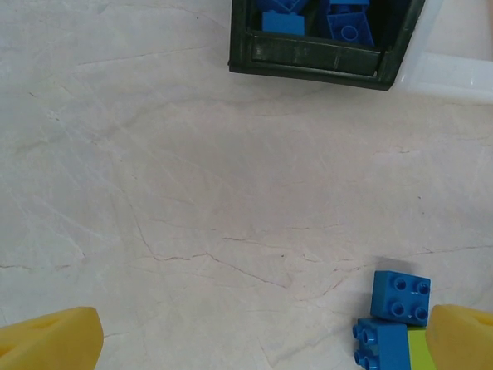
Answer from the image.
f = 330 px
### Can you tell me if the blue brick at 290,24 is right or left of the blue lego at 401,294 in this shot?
left

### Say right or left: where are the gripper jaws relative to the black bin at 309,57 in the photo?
left

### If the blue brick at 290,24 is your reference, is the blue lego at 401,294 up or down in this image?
down

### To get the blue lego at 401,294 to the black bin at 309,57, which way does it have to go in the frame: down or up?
up

